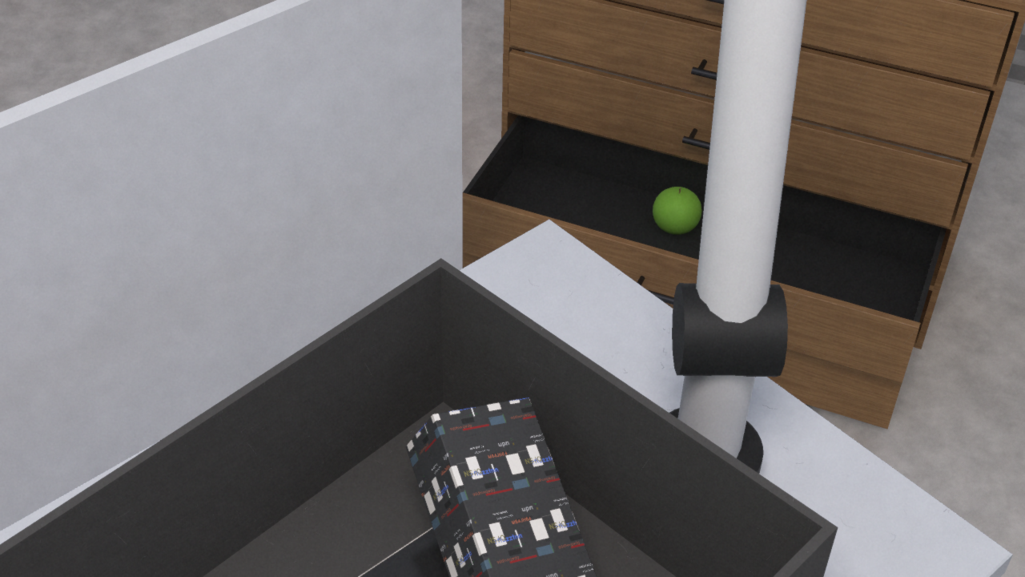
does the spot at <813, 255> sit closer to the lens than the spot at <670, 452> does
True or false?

False.

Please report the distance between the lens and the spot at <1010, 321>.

2.34 meters.

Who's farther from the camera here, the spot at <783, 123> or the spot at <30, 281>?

The spot at <30, 281>.

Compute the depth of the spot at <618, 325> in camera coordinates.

1.36 meters.

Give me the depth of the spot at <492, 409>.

1.10 meters.

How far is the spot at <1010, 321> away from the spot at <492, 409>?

1.50 meters.

